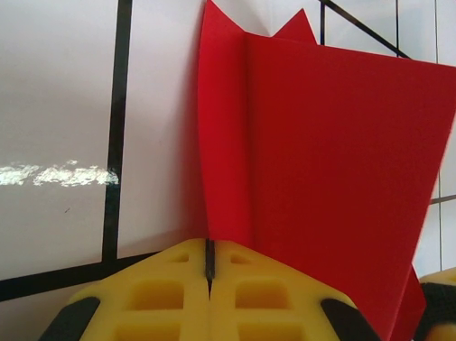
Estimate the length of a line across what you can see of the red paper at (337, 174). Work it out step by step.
Physical size ~ 6.2 cm
Endpoints: (199, 136), (428, 200)
Apparent size = sqrt((428 - 199)**2 + (200 - 136)**2) = 238 px
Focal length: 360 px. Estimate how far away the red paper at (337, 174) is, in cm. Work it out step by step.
Distance = focal length * physical size / apparent size = 360 * 6.2 / 238 = 9.4 cm
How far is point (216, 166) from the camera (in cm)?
10.5
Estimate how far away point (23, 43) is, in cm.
7.1
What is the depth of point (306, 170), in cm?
10.5
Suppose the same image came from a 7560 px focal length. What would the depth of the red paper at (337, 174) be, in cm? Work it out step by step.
Distance = focal length * physical size / apparent size = 7560 * 6.2 / 238 = 196.9 cm
